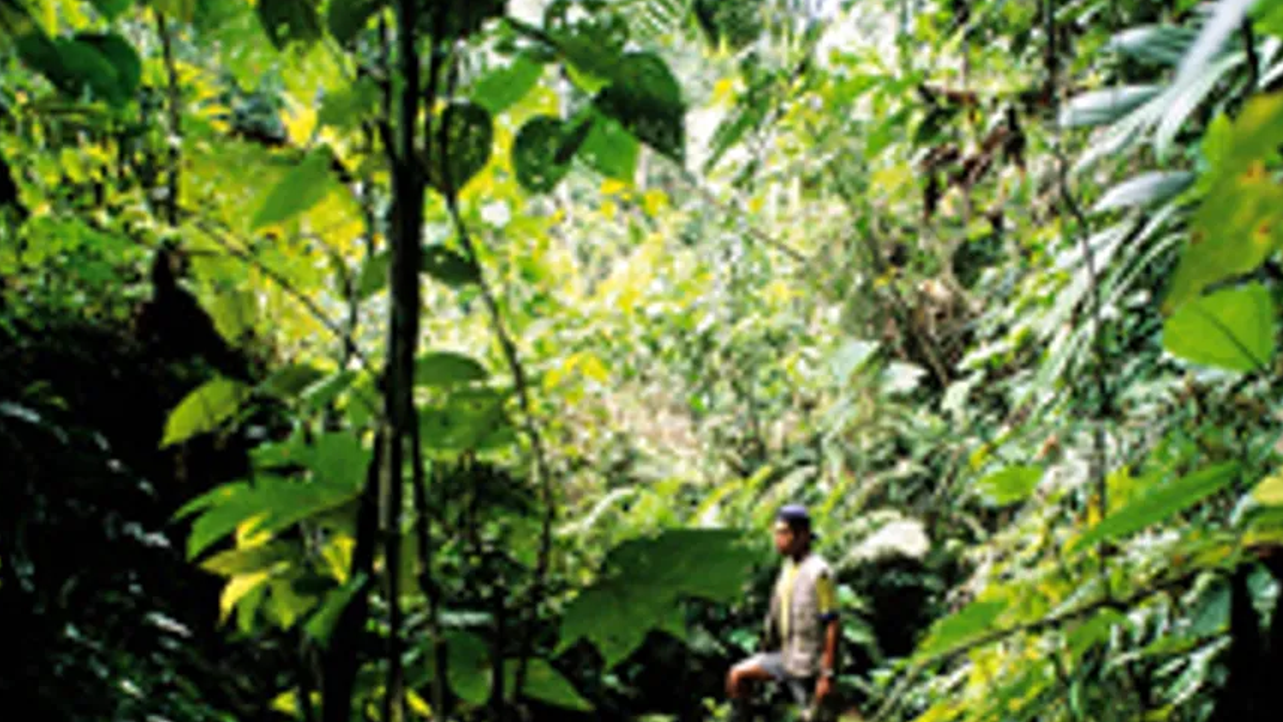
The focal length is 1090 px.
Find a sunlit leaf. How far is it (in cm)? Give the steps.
Pixel: (1161, 505)
Opposite edges: (1078, 543), (1237, 468)
Apparent size = sqrt((1237 - 1078)^2 + (543 - 468)^2) = 176 px
Real size ≈ 20.3 cm
Depth = focal length * real size / apparent size = 1090 * 20.3 / 176 = 125.7 cm
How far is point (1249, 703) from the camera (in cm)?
121.7
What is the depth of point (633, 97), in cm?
134.9
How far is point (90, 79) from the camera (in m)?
1.399
